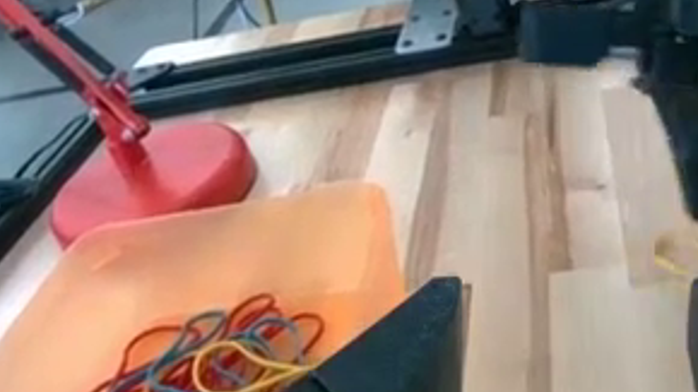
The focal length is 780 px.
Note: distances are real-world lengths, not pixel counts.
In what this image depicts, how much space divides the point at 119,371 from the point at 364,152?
0.751ft

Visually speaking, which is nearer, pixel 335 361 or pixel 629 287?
pixel 335 361

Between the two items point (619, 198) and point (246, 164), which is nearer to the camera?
point (619, 198)

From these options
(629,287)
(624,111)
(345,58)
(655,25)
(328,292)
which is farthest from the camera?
(345,58)

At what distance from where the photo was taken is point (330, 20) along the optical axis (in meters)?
0.829

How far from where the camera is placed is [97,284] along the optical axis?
0.488 metres

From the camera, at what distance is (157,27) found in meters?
3.708

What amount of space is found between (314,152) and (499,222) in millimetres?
194

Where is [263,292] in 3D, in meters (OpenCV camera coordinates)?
(-0.047, 0.057, 0.481)

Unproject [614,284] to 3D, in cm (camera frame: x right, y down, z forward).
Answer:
(14.1, 4.8, 39.9)

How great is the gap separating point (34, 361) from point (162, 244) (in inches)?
3.43

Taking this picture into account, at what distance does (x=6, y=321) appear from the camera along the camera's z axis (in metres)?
0.556

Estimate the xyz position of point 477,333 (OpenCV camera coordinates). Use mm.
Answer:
(68, 72, 405)

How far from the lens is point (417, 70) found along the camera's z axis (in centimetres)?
67.7

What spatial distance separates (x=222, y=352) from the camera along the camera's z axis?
435 mm

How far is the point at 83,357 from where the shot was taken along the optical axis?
1.566 feet

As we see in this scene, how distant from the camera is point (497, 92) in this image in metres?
0.607

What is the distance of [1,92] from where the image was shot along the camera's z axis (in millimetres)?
3643

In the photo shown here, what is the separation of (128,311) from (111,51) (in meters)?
3.290

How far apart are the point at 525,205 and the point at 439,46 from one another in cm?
22.7

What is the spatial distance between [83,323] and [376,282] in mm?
178

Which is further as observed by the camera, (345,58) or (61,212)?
(345,58)

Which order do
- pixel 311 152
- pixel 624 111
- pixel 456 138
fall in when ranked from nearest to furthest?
pixel 624 111
pixel 456 138
pixel 311 152
